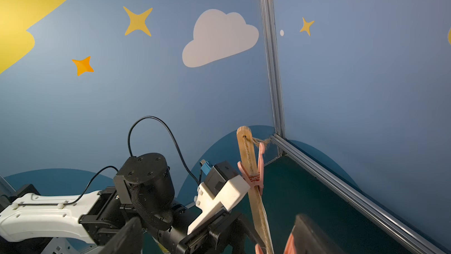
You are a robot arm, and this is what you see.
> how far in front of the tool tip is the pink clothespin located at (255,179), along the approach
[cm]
approximately 12.3 centimetres
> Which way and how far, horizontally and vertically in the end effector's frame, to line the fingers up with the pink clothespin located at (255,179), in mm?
right: 52 millimetres, down: 79 millimetres
